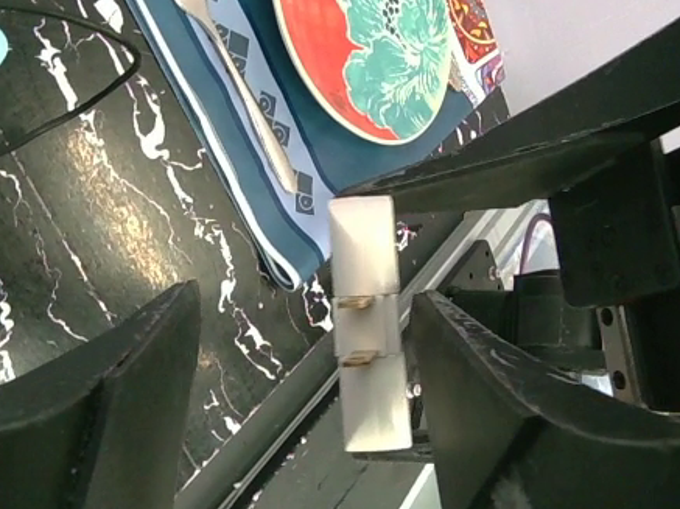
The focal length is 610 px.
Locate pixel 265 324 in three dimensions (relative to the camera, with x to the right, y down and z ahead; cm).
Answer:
(-5.0, 4.6, 40.5)

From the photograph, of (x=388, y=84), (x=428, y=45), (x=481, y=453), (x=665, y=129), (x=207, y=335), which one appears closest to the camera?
(x=481, y=453)

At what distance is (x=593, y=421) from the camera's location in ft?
0.238

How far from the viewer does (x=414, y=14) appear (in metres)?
0.525

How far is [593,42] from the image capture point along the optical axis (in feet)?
2.139

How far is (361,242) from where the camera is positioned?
14.8cm

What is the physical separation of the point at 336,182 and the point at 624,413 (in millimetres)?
389

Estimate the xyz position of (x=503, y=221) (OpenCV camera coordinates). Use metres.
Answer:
(0.175, -0.036, 0.658)

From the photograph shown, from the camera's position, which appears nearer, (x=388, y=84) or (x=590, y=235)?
(x=590, y=235)

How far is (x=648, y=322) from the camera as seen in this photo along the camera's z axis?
193mm

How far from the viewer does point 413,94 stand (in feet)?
1.678

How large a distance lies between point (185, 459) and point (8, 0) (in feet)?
0.872

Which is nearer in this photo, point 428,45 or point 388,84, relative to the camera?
point 388,84

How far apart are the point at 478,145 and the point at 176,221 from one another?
0.766ft

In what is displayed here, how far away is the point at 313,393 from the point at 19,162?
9.93 inches

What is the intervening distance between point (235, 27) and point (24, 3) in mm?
136

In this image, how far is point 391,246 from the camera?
0.493ft

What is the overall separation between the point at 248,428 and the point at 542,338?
0.223 meters

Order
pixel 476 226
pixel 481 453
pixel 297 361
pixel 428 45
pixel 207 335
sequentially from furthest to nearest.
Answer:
1. pixel 476 226
2. pixel 428 45
3. pixel 297 361
4. pixel 207 335
5. pixel 481 453

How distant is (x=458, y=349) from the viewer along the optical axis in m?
0.109

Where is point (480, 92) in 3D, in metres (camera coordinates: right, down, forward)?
(0.145, -0.168, 0.625)

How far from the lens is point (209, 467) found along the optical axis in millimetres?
370

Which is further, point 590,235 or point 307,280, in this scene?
point 307,280
